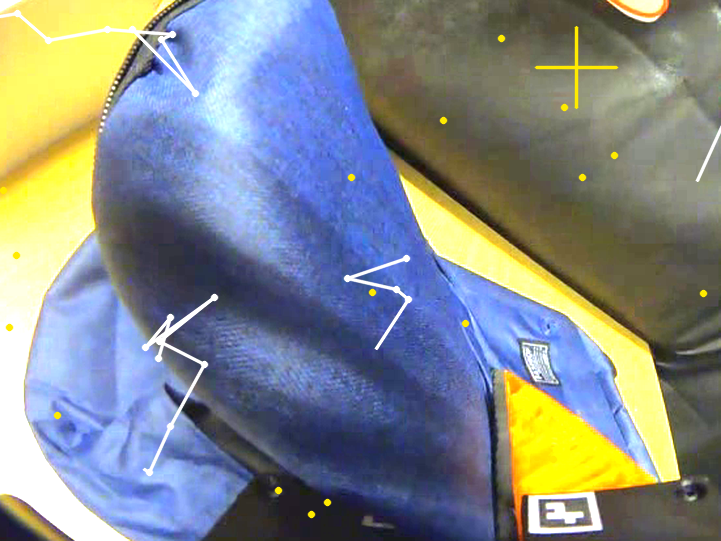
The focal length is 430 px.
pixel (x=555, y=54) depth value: 0.342 metres
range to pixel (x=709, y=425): 0.550 metres
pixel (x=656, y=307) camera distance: 0.502 metres
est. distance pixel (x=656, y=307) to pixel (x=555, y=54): 0.435 metres
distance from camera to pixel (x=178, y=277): 0.078 metres
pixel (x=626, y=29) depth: 0.291 metres
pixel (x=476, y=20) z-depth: 0.349 metres
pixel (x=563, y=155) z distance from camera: 0.415 metres
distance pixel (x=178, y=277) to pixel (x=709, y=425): 0.892 metres
